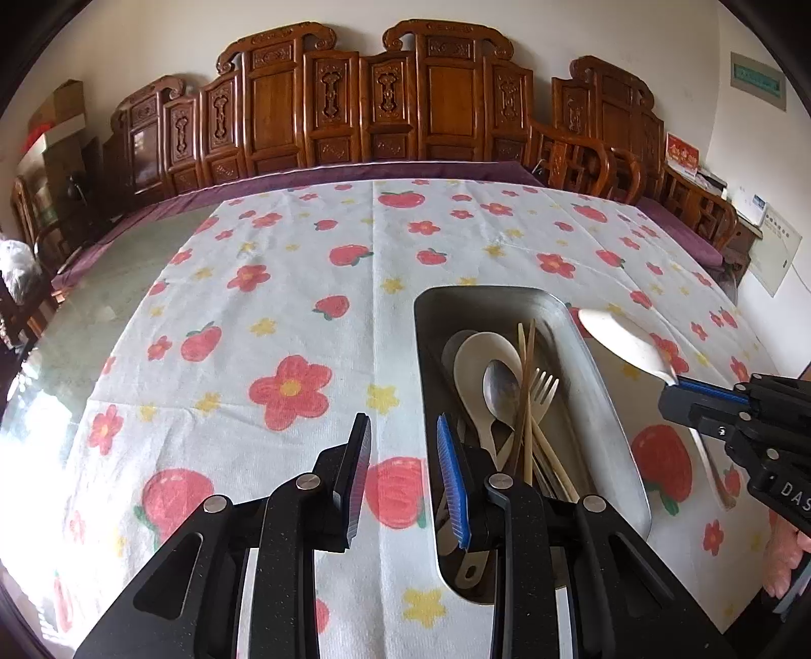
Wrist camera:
left or right: which way does the metal tray seen at column 616, row 421 go to reach the cream spoon seen at column 479, row 365?
(A) left
(B) right
-> A
Hey, the place where the metal spoon seen at column 500, row 388 is: how would the metal tray seen at column 616, row 421 have to move to get there, in the camera's left/right, up/down and forward/back?
(A) left by 64 mm / up by 17 mm / forward by 49 mm
(B) right by 64 mm / up by 17 mm / forward by 49 mm
-> A
In camera-relative terms, what left/right, up/down and forward/back movement carries the fork seen at column 542, row 408 to the position of the cream spoon seen at column 479, row 365?
(A) left by 50 mm / down by 32 mm / back by 2 mm
(B) right by 50 mm / up by 32 mm / back by 2 mm
(C) left by 50 mm / up by 32 mm / back by 2 mm
(D) right by 50 mm / down by 32 mm / back by 2 mm
-> C
